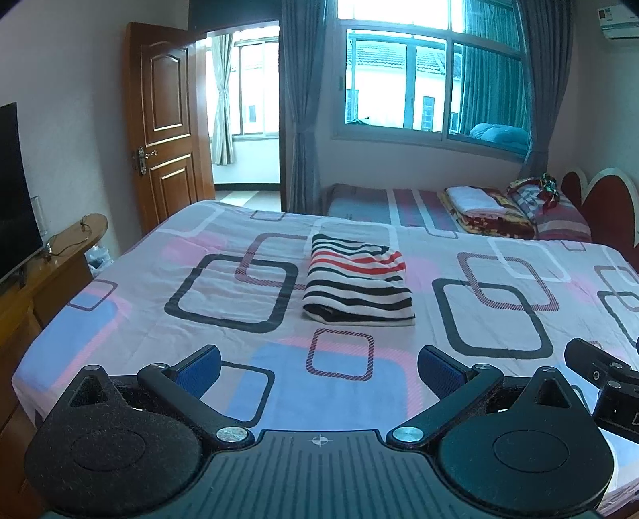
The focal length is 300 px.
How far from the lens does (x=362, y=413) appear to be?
15.44 inches

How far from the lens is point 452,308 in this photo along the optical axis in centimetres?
59.7

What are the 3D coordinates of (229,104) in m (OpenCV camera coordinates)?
(-1.168, -2.038, 3.424)

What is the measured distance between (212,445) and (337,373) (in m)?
0.419

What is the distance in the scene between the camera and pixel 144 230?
190.0 cm

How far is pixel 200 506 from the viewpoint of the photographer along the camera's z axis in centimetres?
3.6

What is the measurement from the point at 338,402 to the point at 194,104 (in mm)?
2500

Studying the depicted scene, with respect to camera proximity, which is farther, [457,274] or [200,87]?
[200,87]

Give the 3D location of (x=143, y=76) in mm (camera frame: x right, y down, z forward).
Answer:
(-1161, -1239, 1465)

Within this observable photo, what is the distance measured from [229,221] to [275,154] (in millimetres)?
2940

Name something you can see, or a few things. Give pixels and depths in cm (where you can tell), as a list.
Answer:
- wooden TV stand (47, 272)
- patterned bed sheet (240, 295): 62.0 cm
- open wooden door (167, 121): 182.1 cm

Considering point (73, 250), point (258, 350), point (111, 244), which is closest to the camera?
point (258, 350)

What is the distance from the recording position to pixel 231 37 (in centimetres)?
291.5

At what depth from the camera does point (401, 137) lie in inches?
82.06

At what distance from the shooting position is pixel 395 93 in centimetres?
253.8

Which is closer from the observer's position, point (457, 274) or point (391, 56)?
point (457, 274)

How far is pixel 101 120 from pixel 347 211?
1681mm

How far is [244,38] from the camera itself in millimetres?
2987
